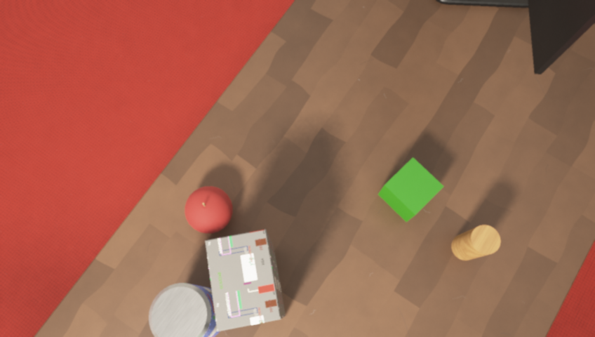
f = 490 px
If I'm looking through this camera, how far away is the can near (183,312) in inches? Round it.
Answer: It's 20 in away.
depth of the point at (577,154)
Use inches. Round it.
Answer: It's about 27 in away.
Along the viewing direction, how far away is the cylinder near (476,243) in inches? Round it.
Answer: It's about 22 in away.
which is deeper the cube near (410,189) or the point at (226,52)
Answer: Probably the point at (226,52).
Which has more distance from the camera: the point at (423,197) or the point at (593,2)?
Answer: The point at (423,197) is the more distant one.
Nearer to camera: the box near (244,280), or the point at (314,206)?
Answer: The box near (244,280) is nearer the lens.
